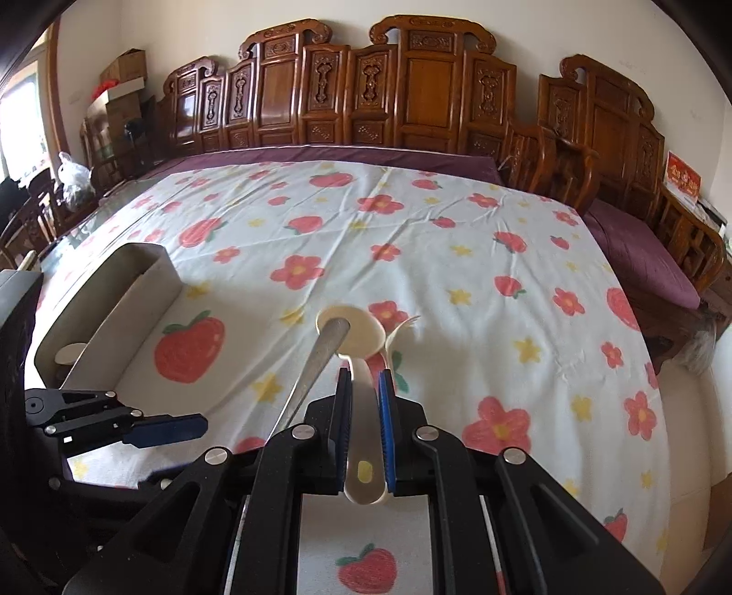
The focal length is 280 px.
how far is it the surface at 234,305 to the strawberry cloth at 458,274
[centimetres]
23.2
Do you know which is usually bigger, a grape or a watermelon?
A watermelon is usually much bigger than a grape.
How far off is the strawberry cloth at 458,274 from whoever took this picture (centimetres)?
28.6
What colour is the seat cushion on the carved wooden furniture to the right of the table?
Dark purple
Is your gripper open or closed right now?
It is closed on the handle of a pale spoon.
Tell me which of the surface at 419,102 and the surface at 487,231 sits nearer to the lens.
surface at 487,231
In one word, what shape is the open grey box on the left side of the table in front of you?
Rectangular
camera to the surface at 234,305 distance pls
[centimetres]
26.0
